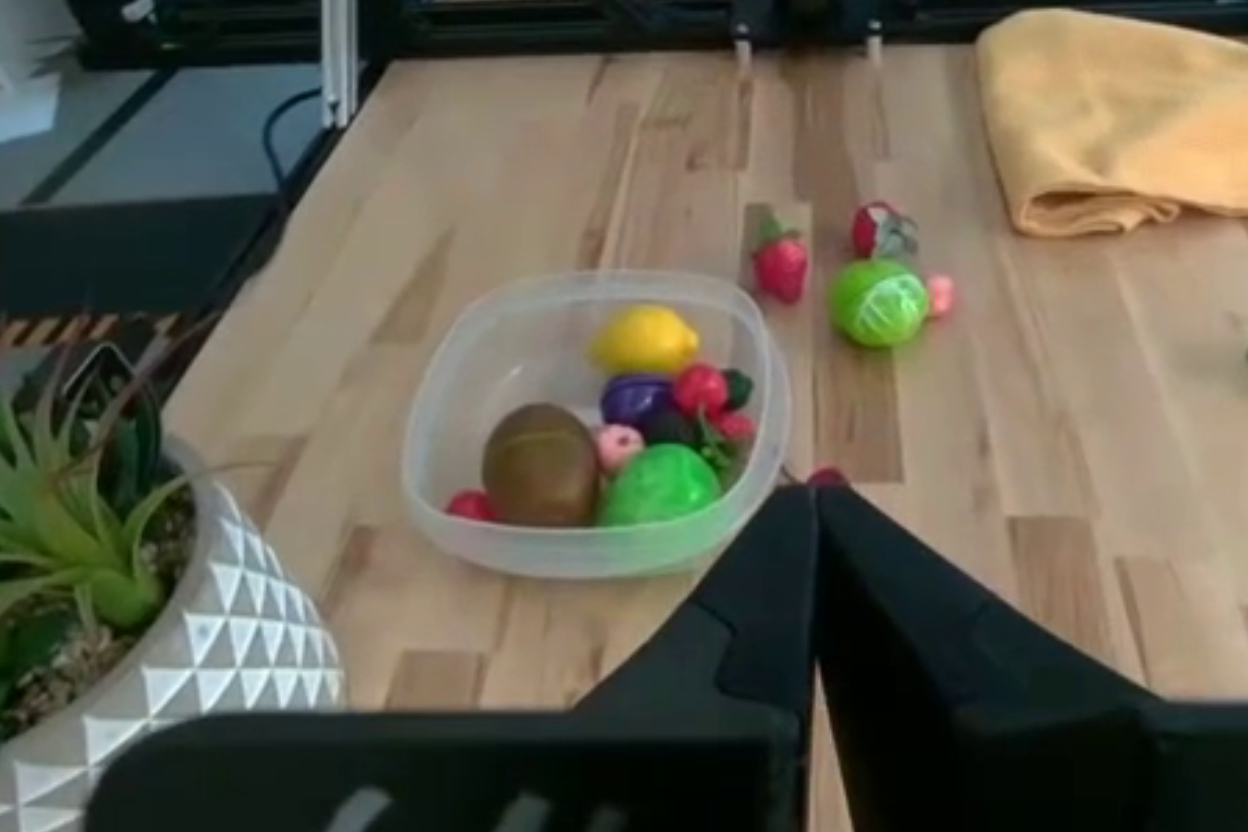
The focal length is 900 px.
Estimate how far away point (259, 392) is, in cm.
48.9
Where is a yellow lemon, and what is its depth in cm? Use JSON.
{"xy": [647, 342], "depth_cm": 43.4}
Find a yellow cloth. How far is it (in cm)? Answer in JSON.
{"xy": [1152, 117], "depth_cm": 56.8}
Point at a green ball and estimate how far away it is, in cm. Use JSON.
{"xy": [874, 295], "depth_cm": 46.6}
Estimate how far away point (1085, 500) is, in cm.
41.2
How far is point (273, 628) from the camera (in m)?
0.30
